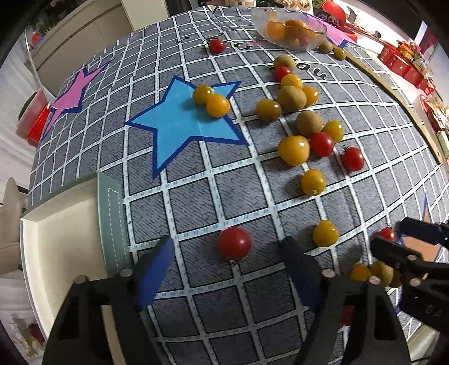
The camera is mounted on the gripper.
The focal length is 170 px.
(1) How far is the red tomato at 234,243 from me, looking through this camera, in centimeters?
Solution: around 10.3 cm
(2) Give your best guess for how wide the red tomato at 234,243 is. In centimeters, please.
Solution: around 2.2 cm
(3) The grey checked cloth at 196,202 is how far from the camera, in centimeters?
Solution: around 13.2 cm
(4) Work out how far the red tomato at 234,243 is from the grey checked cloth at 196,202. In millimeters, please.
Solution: around 47 mm
